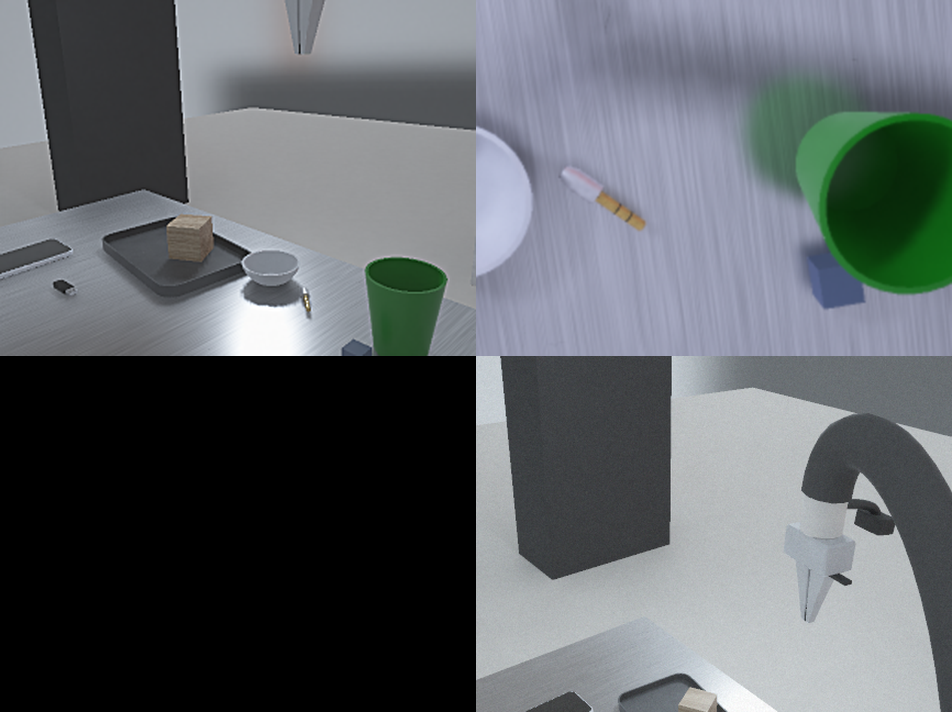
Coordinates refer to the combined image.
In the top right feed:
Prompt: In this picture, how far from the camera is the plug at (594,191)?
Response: 43 cm

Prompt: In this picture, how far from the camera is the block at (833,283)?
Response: 45 cm

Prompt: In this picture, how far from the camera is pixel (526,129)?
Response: 43 cm

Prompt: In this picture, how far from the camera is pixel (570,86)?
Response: 43 cm

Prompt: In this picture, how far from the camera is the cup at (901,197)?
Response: 45 cm

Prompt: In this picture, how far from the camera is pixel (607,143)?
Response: 43 cm

